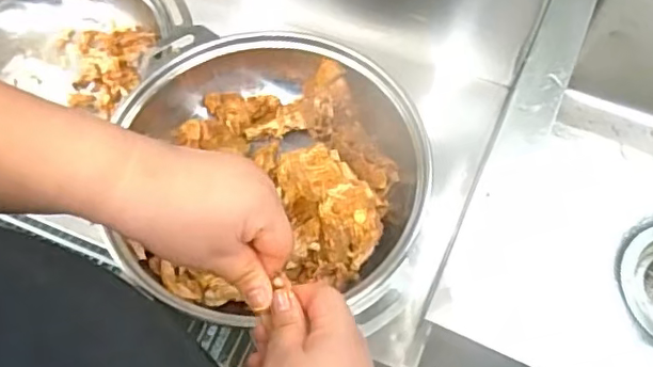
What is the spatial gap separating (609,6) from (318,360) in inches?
25.75

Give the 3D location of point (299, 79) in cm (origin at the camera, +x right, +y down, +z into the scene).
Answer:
(-3.1, -11.9, 69.9)

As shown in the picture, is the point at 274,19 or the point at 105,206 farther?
the point at 274,19

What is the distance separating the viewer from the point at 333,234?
0.602 meters

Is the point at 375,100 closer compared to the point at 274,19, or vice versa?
the point at 375,100

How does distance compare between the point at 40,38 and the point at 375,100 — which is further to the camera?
the point at 40,38

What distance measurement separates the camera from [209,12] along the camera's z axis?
2.729ft

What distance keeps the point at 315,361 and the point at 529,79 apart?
449mm

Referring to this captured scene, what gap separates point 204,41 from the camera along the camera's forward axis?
0.662m

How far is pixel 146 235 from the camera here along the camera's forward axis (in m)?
0.378

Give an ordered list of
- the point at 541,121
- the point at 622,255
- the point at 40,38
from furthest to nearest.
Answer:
the point at 622,255 > the point at 40,38 > the point at 541,121

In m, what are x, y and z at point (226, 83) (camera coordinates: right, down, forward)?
(-0.116, -0.116, 0.708)

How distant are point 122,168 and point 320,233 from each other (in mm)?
277

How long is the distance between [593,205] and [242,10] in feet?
1.870

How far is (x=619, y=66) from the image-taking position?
880 mm

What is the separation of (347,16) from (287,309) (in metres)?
0.460

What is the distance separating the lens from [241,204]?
1.271 ft

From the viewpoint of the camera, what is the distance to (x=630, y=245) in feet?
2.803

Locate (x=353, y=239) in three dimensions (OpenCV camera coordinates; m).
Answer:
(0.026, 0.055, 0.593)

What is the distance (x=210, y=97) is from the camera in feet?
2.213

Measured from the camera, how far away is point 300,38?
0.668m

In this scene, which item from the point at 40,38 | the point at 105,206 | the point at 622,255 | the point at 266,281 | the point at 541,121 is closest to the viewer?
the point at 105,206

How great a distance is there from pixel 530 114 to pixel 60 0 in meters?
0.580
